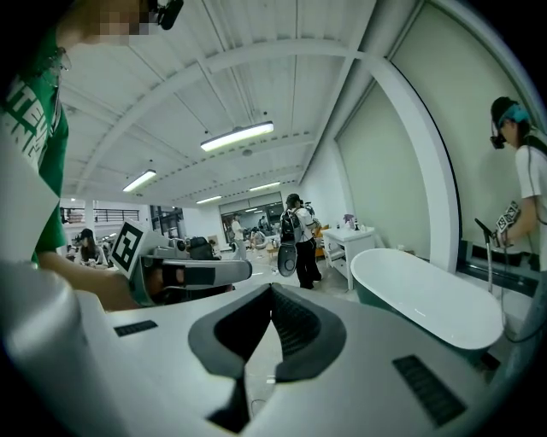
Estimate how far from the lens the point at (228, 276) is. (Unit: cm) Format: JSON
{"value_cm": 14}
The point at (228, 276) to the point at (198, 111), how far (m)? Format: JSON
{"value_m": 2.20}
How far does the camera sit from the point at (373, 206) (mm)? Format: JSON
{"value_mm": 1642}
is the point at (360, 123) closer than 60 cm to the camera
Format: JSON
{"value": false}
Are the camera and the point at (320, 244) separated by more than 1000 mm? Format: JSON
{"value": true}
